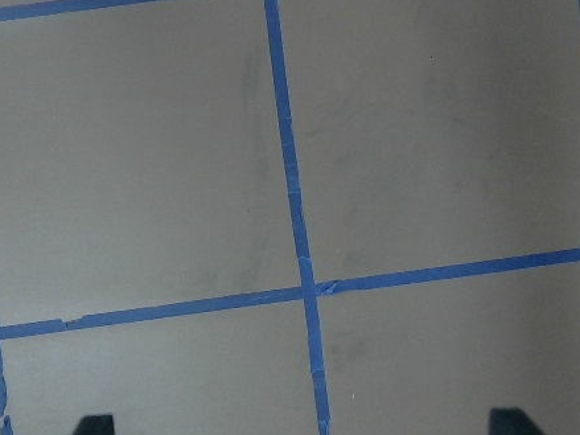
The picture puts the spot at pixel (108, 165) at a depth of 454 mm.
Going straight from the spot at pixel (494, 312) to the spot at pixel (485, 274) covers 31 mm.
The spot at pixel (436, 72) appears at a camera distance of 468 mm.
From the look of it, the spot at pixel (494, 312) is 485 mm from the camera.
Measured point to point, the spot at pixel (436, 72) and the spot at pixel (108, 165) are 257 mm apart.
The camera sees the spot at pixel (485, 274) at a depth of 482 mm.
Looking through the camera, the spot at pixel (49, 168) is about 451 mm away.
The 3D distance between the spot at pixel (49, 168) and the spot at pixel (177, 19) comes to 148 mm.
